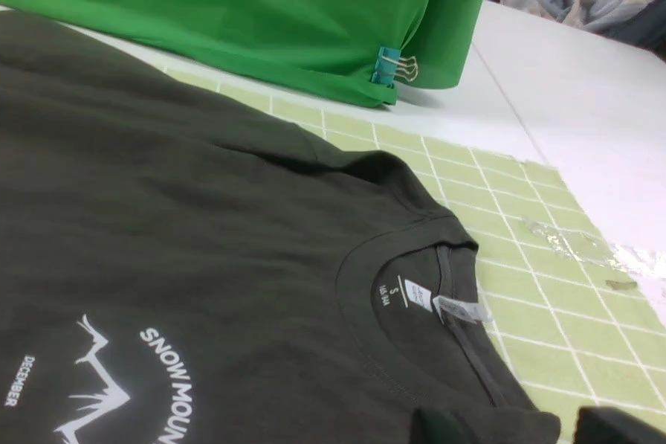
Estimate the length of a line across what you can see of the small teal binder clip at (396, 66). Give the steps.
Actual size ≈ 3.0 cm
Endpoints: (391, 86), (400, 51)
Size in pixels = sqrt((400 - 391)^2 + (86 - 51)^2) = 36 px
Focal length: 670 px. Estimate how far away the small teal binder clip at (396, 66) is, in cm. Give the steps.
Distance = focal length * actual size / size in pixels = 670 * 3.0 / 36 = 55.8 cm
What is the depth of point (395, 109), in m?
0.595
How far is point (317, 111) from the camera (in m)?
0.548
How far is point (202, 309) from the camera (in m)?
0.327
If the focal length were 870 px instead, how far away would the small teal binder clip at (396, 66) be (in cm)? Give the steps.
Distance = focal length * actual size / size in pixels = 870 * 3.0 / 36 = 72.5 cm
